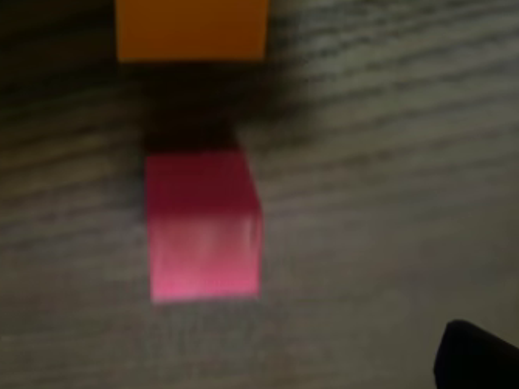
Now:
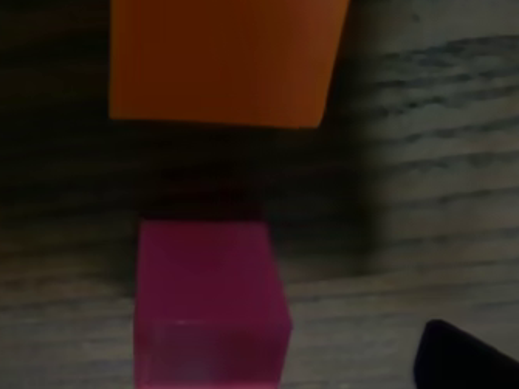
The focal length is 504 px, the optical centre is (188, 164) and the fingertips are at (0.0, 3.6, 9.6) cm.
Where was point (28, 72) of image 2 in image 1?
[48, 42]
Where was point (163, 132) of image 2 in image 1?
[154, 81]
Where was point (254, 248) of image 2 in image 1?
[232, 168]
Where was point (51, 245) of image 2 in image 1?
[76, 181]
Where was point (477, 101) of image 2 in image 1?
[394, 39]
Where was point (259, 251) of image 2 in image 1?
[236, 169]
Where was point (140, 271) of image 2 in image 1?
[147, 192]
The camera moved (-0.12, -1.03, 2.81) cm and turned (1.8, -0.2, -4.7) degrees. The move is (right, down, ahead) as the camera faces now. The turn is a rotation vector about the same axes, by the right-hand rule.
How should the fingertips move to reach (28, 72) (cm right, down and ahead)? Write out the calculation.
Match in image 1: (48, 42)
Lens distortion: small
Corrected for the turn = (48, 42) rotated by (-1.8, 0.2, 4.7) degrees = (61, 48)
Parallax in x = 61 - 28 = 33 px
Pixels from centre = 61 - 188 = -127 px
Depth = (focal length * move right - pixels from centre * move ahead) / parallax = (504 * (-0.12) - (-127) * 2.81) / 33 = (-60.48 - (-356.87)) / 33 = 296.39 / 33 = 9.0 cm
Right of the camera = (x - centre x) * depth / focal length = (28 - 188) * 9.0 / 504 = -2.9 cm
Down from the camera = (y - centre y) * depth / focal length = (72 - 164) * 9.0 / 504 = -1.6 cm
Offset = (right, down, depth) - fingertips = (-2.9, -1.6, 9.0) - (0.0, 3.6, 9.6) = (-2.9, -5.2, -0.6) cm
If I closed now, would that point be between the fingertips? no
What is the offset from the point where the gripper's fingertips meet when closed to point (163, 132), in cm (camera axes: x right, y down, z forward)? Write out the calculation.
Match in image 1: (154, 81)
Lens distortion: small
Corrected for the turn = (154, 81) rotated by (-1.8, 0.2, 4.7) degrees = (162, 95)
Parallax in y = 95 - 132 = -37 px
Pixels from centre = 95 - 164 = -69 px
Depth = (focal length * move down - pixels from centre * move ahead) / parallax = (504 * (-1.03) - (-69) * 2.81) / (-37) = (-519.12 - (-193.89)) / (-37) = -325.23 / (-37) = 8.8 cm
Right of the camera = (x - centre x) * depth / focal length = (163 - 188) * 8.8 / 504 = -0.4 cm
Down from the camera = (y - centre y) * depth / focal length = (132 - 164) * 8.8 / 504 = -0.6 cm
Offset = (right, down, depth) - fingertips = (-0.4, -0.6, 8.8) - (0.0, 3.6, 9.6) = (-0.4, -4.2, -0.8) cm
If I closed now, would that point be between the fingertips? no
